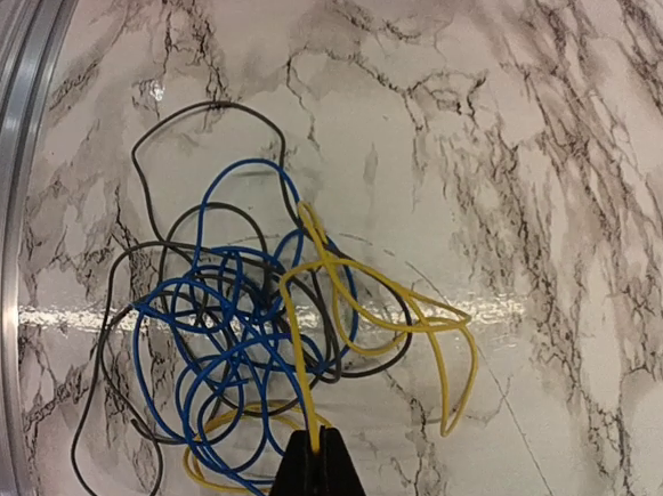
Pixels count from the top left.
By my estimate, the surface at x=450, y=209 is 7 in from the camera.
By my estimate, the surface at x=539, y=252 is 6 in from the camera.
By my estimate, the surface at x=160, y=130 is 7 in from the camera.
By my estimate, the surface at x=566, y=261 is 6 in from the camera.
By my estimate, the surface at x=605, y=51 is 7 in from the camera.
By my estimate, the surface at x=210, y=103 is 7 in from the camera.
